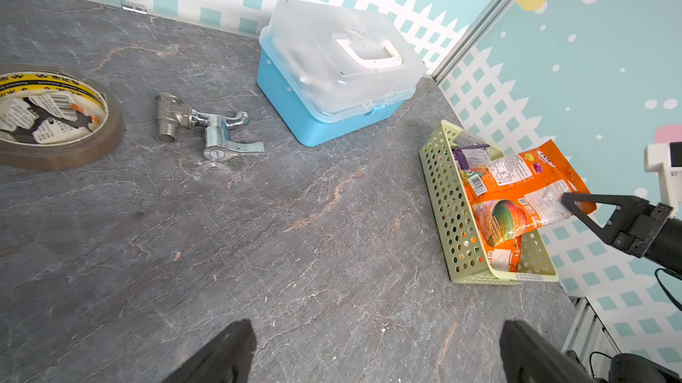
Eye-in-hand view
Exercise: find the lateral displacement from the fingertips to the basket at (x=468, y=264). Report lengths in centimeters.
About 15.0 cm right, I think.

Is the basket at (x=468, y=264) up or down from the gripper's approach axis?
Move down.

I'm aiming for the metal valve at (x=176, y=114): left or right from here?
Left, judging by the image.

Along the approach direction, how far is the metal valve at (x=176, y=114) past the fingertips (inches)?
Still 9.4 in.

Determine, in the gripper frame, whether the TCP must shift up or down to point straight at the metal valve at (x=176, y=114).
Move the gripper up.

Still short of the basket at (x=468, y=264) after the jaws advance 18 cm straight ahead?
Yes

